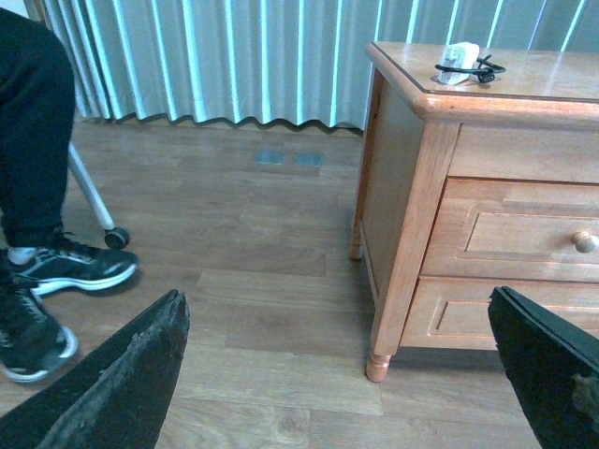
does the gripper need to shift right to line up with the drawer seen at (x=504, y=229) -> Yes.
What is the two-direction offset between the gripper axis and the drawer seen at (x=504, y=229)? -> 249 millimeters right, 168 millimeters down.
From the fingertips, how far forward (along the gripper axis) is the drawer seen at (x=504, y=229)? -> Approximately 327 millimeters.
